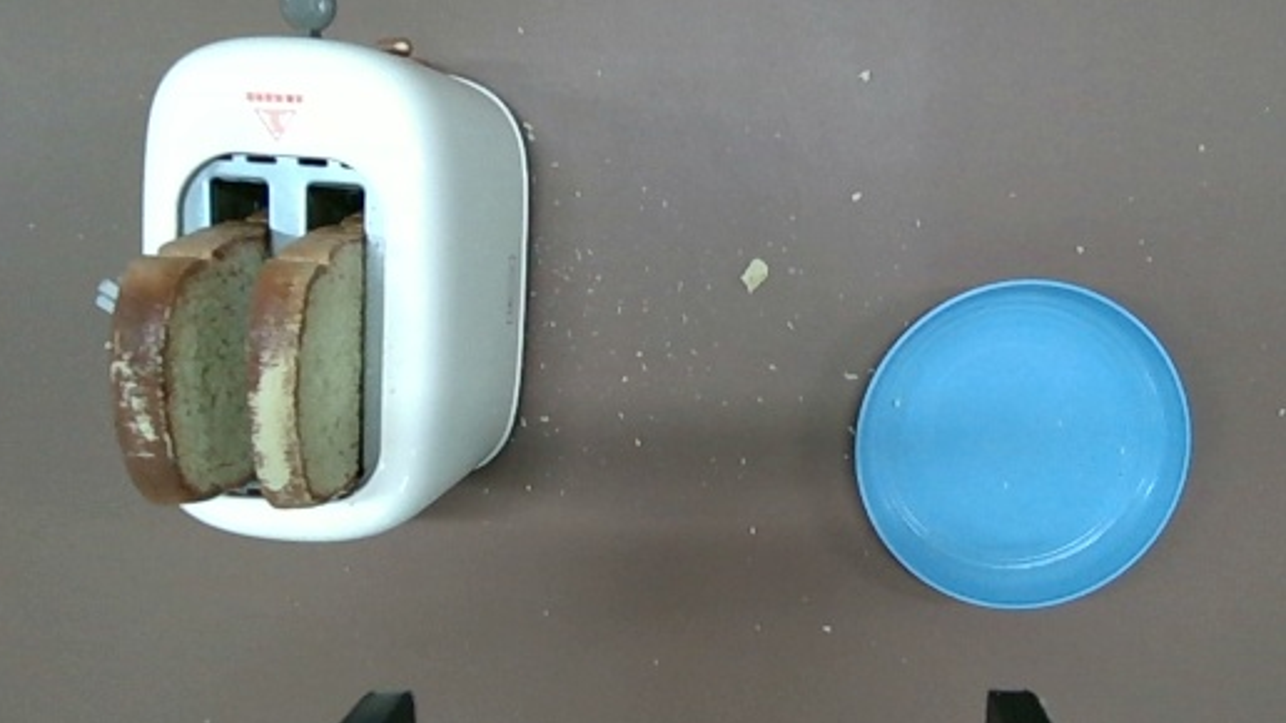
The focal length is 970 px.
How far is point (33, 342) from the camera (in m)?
0.576
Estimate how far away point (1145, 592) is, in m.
0.602
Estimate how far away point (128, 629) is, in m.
0.601
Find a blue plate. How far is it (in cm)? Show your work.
Position in the image: (1025, 412)
Endpoints: (856, 443), (1190, 443)
Span in the image = 1190 - 856 = 334 px
Actual span ~ 19.8 cm
Distance = focal length * actual span / span in the image = 970 * 19.8 / 334 = 57.5 cm
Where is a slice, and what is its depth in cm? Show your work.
Position in the image: (178, 375)
Endpoints: (173, 503), (194, 232)
Span in the image = sqrt((194 - 173)**2 + (503 - 232)**2) = 272 px
Actual span ~ 10.5 cm
Distance = focal length * actual span / span in the image = 970 * 10.5 / 272 = 37.4 cm
